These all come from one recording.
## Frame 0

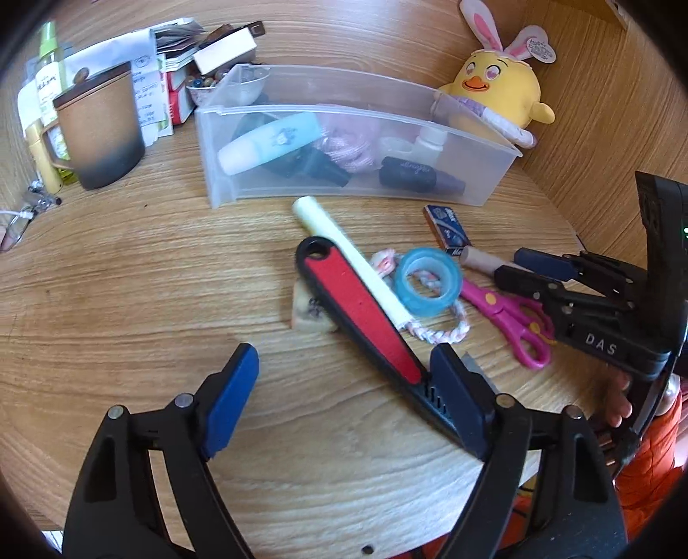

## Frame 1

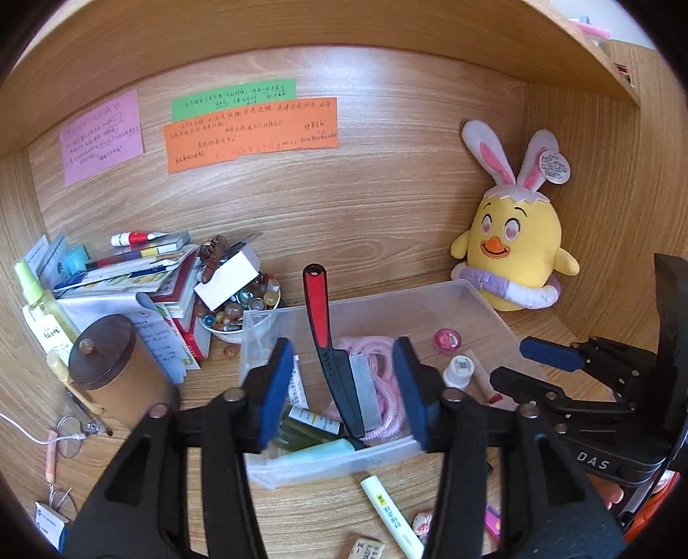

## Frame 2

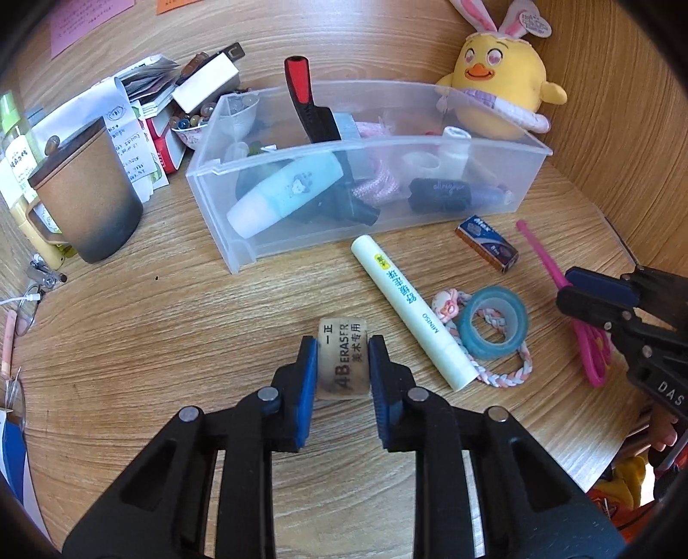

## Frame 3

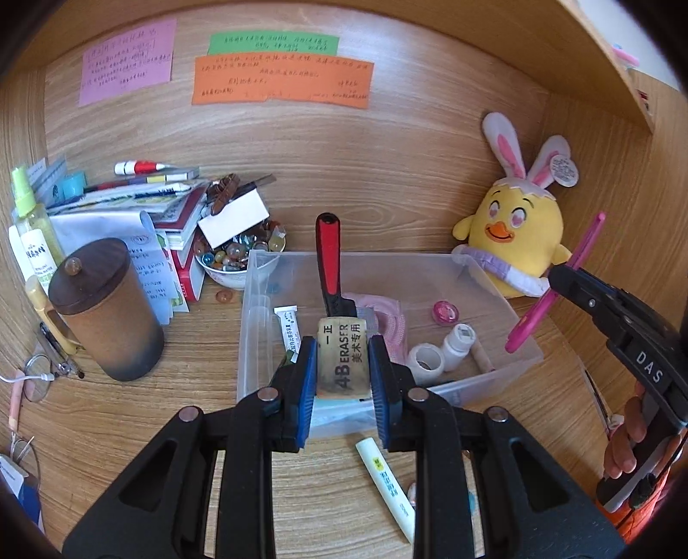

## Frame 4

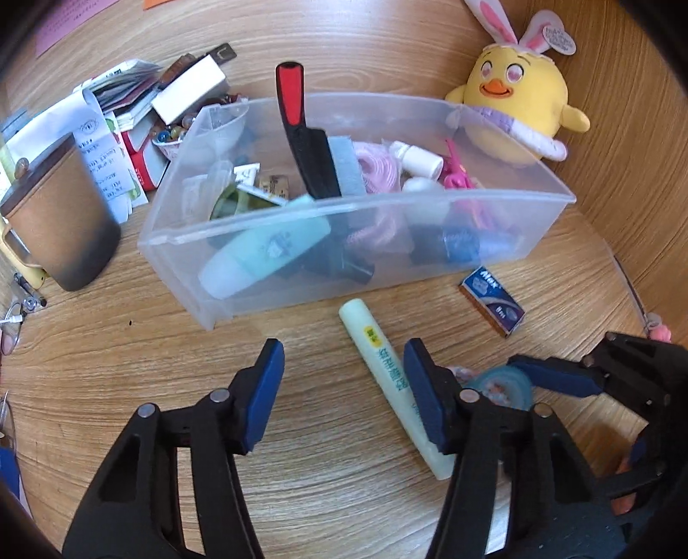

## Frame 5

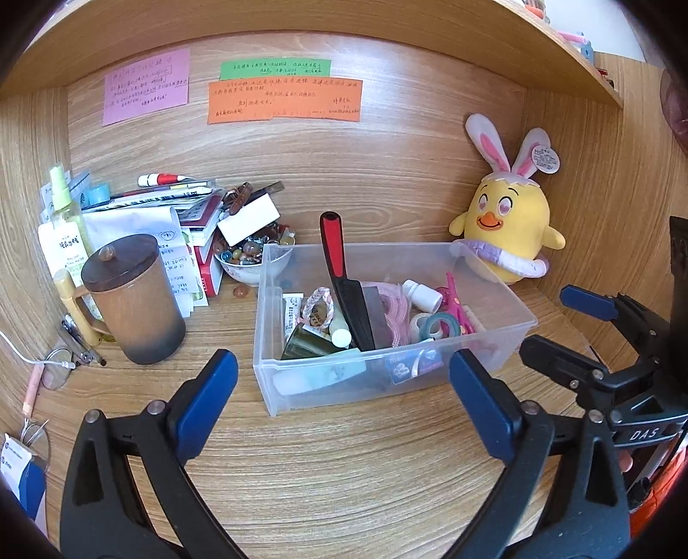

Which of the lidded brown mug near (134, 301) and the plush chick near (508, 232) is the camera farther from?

Of the two, the lidded brown mug near (134, 301) and the plush chick near (508, 232), the farther is the plush chick.

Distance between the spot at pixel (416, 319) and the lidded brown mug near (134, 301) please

The distance separating the spot at pixel (416, 319) and the lidded brown mug near (134, 301) is roughly 279 millimeters.

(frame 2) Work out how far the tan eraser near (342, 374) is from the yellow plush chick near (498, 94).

The real-world distance between the tan eraser near (342, 374) and the yellow plush chick near (498, 94) is approximately 355 millimeters.

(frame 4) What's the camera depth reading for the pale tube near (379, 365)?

The camera is separated from the pale tube near (379, 365) by 124 millimeters.

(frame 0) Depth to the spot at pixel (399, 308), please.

From where the picture was taken, the spot at pixel (399, 308) is about 138 millimeters away.

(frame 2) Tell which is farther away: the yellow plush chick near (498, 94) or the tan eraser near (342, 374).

For the yellow plush chick near (498, 94) versus the tan eraser near (342, 374), the deeper object is the yellow plush chick.

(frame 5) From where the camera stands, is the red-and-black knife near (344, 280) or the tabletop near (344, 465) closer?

Between the red-and-black knife near (344, 280) and the tabletop near (344, 465), the lens is nearest to the tabletop.

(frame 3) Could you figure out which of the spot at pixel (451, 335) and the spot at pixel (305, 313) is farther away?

Between the spot at pixel (451, 335) and the spot at pixel (305, 313), the object deeper in the scene is the spot at pixel (305, 313).

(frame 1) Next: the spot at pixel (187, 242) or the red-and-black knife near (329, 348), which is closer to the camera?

Of the spot at pixel (187, 242) and the red-and-black knife near (329, 348), the shallower in depth is the red-and-black knife near (329, 348).

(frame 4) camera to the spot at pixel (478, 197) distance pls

Along the camera's viewing axis, the spot at pixel (478, 197) is 110 millimeters out.

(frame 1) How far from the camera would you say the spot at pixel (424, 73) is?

The depth of the spot at pixel (424, 73) is 253 millimeters.

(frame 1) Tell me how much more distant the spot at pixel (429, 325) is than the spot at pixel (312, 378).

The front-to-back separation from the spot at pixel (312, 378) back to the spot at pixel (429, 325) is 48 millimeters.

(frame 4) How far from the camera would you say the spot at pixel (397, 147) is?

The image puts the spot at pixel (397, 147) at a depth of 222 millimeters.

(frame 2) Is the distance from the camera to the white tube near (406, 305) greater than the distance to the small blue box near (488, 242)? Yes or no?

No

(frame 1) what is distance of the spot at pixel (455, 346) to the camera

Seen from the camera, the spot at pixel (455, 346) lies at a depth of 293 millimeters.

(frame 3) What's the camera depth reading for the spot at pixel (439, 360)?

The spot at pixel (439, 360) has a depth from the camera of 232 millimeters.

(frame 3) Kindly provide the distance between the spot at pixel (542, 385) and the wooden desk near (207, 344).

As the crow flies, the spot at pixel (542, 385) to the wooden desk near (207, 344) is 399 millimeters.

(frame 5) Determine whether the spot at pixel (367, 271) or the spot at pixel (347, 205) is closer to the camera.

In the depth comparison of the spot at pixel (367, 271) and the spot at pixel (347, 205), the closer one is the spot at pixel (367, 271).

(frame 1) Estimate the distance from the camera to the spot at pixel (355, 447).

The spot at pixel (355, 447) is at a depth of 177 millimeters.

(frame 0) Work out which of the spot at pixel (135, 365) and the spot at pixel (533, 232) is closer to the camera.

In the comparison between the spot at pixel (135, 365) and the spot at pixel (533, 232), the closer to the camera is the spot at pixel (135, 365).

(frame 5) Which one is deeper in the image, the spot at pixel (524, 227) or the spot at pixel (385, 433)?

Of the spot at pixel (385, 433) and the spot at pixel (524, 227), the one sitting further away is the spot at pixel (524, 227).

